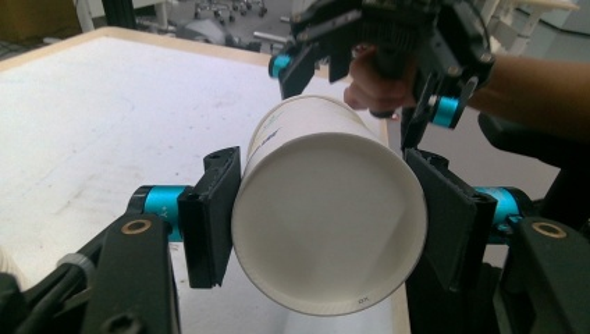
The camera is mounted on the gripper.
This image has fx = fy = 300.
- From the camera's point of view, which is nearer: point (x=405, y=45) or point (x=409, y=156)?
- point (x=409, y=156)
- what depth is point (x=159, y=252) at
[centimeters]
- about 6.1 cm
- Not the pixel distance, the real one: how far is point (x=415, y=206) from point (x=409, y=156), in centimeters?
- about 2.4 cm
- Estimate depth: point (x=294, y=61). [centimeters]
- about 18.5 cm
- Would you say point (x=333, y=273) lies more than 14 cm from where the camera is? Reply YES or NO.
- NO
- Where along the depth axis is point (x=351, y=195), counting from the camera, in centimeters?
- about 8.5 cm
